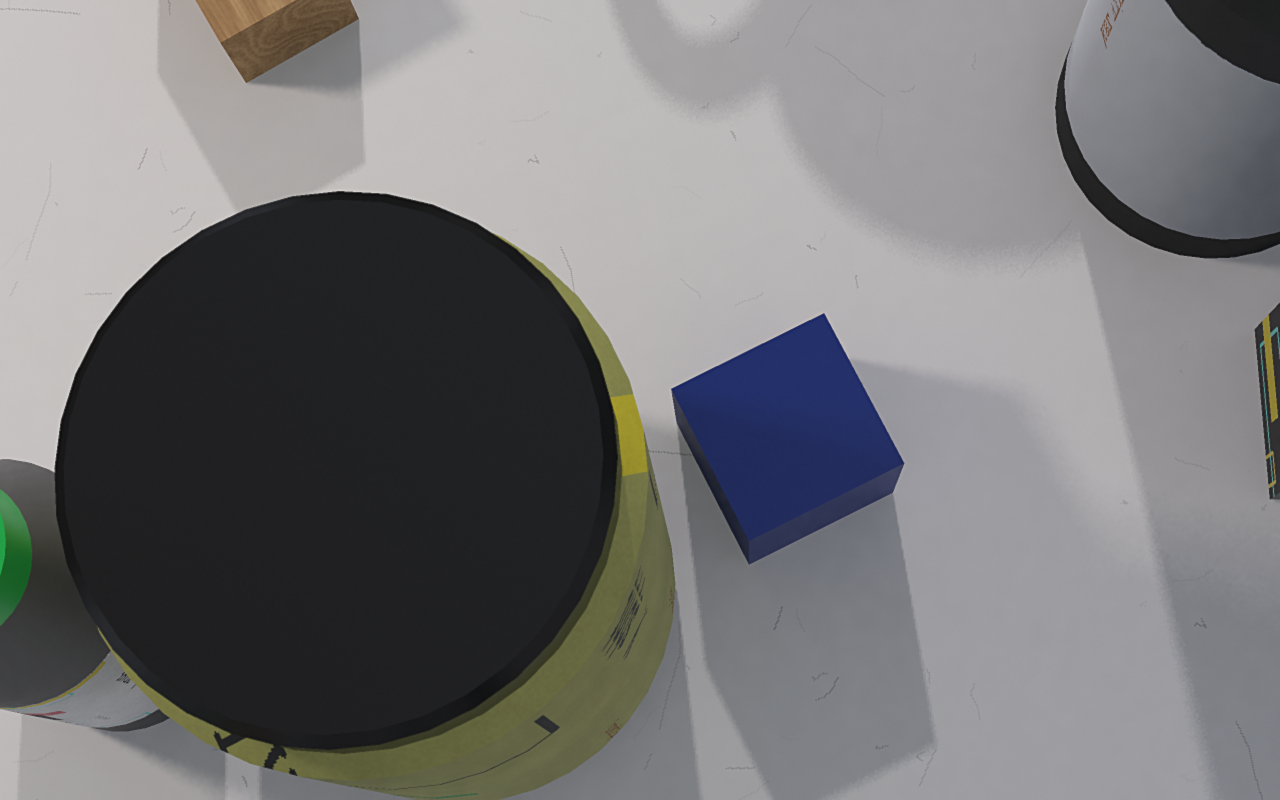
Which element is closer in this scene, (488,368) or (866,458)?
(488,368)

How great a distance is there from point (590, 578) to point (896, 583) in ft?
0.527

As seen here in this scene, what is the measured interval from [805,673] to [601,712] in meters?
0.074

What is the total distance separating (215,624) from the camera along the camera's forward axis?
0.307 meters

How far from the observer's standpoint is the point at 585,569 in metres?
0.307

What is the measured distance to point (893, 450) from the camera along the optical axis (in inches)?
16.78

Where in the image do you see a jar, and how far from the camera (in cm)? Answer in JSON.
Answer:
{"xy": [368, 501], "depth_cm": 30.9}

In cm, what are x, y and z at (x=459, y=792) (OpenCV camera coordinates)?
(-3.3, 7.2, 39.3)

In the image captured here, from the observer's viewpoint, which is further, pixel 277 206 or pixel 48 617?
pixel 48 617

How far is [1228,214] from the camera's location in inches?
17.15

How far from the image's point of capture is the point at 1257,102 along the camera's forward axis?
1.238 ft

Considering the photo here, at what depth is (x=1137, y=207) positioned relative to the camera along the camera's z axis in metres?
0.452

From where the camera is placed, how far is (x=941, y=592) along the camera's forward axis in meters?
0.454

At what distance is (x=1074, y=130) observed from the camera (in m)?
0.456

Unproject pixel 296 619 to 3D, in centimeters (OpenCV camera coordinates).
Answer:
(-4.9, 3.1, 30.6)

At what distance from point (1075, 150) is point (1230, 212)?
0.134 feet

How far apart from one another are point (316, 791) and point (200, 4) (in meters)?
0.170

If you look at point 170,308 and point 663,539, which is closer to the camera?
point 170,308
